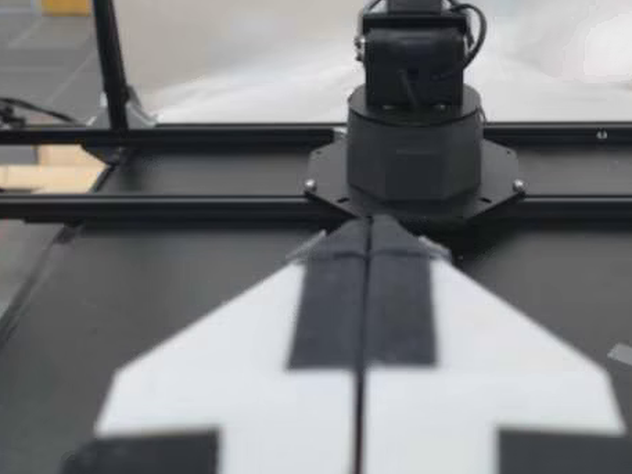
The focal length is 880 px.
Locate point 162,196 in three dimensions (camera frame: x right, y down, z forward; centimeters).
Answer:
(-14.5, -3.9, 84.6)

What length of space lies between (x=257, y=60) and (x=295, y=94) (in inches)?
2.44

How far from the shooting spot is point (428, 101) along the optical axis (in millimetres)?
752

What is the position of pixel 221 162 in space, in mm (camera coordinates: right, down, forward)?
(-103, -80, 966)

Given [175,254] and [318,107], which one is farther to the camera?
[318,107]

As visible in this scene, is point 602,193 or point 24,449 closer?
point 24,449

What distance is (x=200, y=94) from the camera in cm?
107.1

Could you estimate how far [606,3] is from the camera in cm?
107.2

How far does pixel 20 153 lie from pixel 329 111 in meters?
0.356

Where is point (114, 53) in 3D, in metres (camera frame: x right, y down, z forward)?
(-0.218, -0.199, 0.969)

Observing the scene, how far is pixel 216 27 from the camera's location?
3.413 feet

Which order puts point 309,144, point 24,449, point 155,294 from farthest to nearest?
1. point 309,144
2. point 155,294
3. point 24,449

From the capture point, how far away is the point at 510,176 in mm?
828

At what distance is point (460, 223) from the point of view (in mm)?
762

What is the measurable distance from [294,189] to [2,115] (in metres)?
0.376

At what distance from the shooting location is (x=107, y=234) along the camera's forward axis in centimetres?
82.5

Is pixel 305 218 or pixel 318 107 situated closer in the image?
pixel 305 218

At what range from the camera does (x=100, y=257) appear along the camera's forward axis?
78.9cm

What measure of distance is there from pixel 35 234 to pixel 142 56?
0.302 metres

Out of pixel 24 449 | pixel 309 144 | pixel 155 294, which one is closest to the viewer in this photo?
pixel 24 449

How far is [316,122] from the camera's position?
1007 millimetres

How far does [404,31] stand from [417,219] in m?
0.160
